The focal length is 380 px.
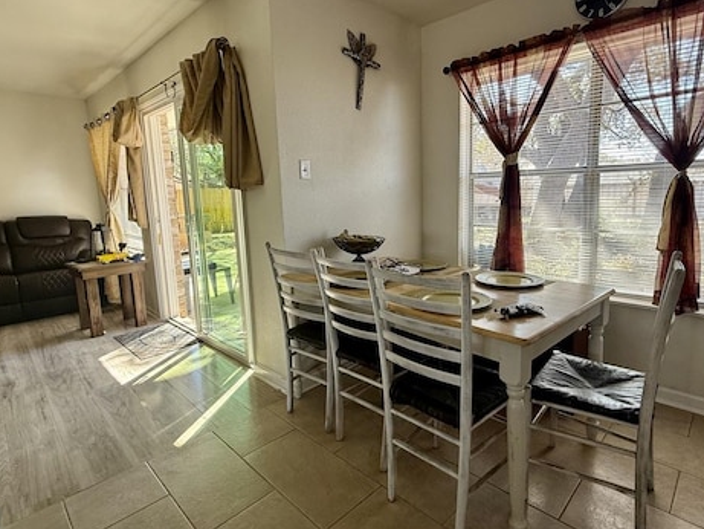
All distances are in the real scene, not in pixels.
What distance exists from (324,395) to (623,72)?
2.49m

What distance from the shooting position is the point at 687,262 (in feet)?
5.97

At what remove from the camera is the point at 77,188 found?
16.8 feet

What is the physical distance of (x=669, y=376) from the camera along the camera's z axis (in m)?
2.01

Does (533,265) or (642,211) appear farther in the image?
(533,265)

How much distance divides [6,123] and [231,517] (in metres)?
5.23

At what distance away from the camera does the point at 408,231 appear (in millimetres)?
2996

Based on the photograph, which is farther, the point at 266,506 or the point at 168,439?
the point at 168,439

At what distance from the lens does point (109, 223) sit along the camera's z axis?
196 inches

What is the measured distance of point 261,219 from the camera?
2439 mm

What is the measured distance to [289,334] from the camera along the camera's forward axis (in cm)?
221

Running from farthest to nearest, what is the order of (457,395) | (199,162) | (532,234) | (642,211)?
(199,162)
(532,234)
(642,211)
(457,395)

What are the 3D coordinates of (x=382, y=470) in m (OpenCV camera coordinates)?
(0.15, 0.91, 1.74)

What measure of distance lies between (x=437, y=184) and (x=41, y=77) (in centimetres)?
423

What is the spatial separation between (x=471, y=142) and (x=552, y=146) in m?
0.60

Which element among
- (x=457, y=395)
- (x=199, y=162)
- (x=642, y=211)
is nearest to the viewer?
(x=457, y=395)

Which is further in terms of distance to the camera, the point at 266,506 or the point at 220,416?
the point at 220,416

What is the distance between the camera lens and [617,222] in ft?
6.94

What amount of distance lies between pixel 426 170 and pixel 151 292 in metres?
3.05

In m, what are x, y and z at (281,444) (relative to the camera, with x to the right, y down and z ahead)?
(-0.33, 0.89, 1.99)

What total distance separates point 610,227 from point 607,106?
27.4 inches

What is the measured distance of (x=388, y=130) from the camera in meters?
2.73

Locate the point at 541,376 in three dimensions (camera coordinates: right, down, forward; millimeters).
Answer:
(761, 444, 1486)
